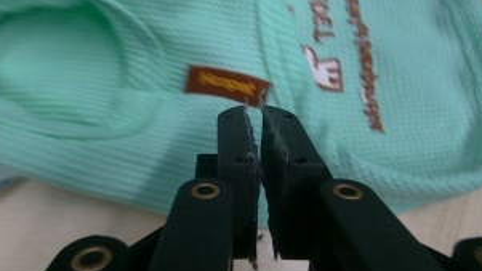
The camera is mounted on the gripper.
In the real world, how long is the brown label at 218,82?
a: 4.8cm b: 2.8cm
b: 2.8cm
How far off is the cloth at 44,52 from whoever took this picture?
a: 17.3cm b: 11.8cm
b: 11.8cm
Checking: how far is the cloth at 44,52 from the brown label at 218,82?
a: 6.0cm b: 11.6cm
a: 6.0cm
